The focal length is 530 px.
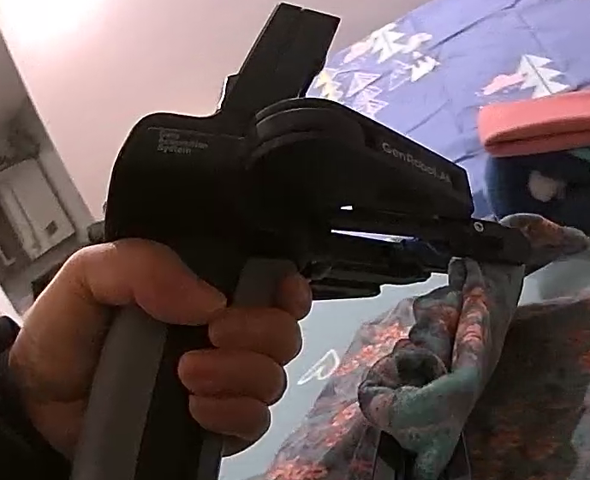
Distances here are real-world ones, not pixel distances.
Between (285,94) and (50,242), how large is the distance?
425.6 cm

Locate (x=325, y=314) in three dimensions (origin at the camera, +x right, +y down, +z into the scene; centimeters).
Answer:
(3.5, 8.4, 60.2)

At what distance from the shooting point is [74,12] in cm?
184.3

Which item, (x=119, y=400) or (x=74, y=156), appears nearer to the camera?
(x=119, y=400)

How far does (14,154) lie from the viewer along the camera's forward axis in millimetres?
3762

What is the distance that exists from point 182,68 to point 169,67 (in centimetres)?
6.0

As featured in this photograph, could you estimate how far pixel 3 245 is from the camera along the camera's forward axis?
370.1cm

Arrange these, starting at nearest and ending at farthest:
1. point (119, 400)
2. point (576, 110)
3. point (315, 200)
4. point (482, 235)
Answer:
1. point (119, 400)
2. point (315, 200)
3. point (482, 235)
4. point (576, 110)

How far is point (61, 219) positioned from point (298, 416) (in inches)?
161.81

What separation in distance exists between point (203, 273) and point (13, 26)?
2446 mm

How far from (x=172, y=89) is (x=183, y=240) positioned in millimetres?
1767

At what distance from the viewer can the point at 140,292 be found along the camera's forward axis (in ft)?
0.479

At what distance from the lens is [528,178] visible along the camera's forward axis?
408 millimetres

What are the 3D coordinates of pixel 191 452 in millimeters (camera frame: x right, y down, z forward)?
(-31, 58, 140)

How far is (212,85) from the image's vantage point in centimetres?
173.2

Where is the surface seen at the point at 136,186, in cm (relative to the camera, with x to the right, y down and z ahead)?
(-4.6, -1.6, 14.9)

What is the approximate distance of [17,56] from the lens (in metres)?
2.047

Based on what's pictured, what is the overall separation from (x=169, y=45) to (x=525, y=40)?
1184 mm

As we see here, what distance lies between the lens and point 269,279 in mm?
171

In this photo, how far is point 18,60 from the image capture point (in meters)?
2.050

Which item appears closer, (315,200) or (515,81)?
(315,200)

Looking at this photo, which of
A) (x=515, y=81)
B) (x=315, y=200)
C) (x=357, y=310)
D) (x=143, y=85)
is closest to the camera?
(x=315, y=200)

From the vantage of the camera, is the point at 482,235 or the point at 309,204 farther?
the point at 482,235
